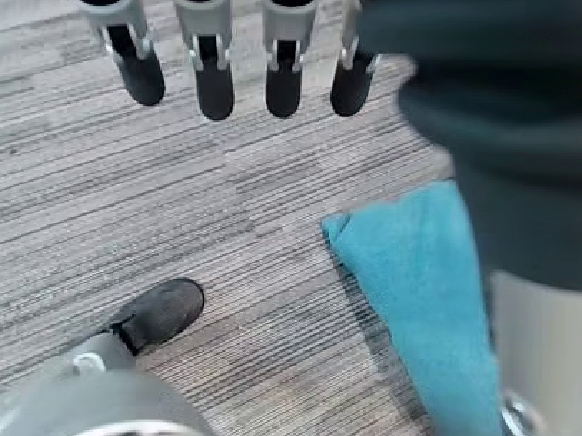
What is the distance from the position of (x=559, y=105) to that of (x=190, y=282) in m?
0.540

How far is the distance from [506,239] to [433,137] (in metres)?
0.018

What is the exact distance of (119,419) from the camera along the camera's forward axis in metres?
0.193

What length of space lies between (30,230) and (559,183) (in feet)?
1.968

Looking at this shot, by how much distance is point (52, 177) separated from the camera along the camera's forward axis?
0.558m

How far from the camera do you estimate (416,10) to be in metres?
0.057

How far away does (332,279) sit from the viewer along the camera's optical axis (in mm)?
620

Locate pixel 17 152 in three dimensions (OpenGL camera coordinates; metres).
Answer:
(-0.347, 0.083, -0.555)

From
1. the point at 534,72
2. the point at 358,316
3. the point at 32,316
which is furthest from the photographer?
the point at 358,316

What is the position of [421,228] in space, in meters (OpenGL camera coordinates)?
(0.146, -0.012, -0.517)

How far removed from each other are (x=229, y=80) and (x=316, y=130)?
19.63 inches

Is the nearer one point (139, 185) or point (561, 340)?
point (561, 340)

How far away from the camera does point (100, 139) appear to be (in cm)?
58.4

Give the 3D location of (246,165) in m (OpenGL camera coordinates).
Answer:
(-0.062, 0.073, -0.625)

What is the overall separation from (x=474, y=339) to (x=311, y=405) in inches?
8.95

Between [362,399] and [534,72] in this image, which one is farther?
[362,399]

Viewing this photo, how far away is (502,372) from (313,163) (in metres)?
0.579

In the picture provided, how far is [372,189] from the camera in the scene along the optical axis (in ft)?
2.182

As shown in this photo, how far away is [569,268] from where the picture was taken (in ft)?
0.205

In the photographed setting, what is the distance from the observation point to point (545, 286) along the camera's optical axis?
66 millimetres

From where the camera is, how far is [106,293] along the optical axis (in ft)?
1.782

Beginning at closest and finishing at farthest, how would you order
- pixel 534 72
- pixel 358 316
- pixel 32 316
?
pixel 534 72 → pixel 32 316 → pixel 358 316

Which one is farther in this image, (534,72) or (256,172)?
(256,172)
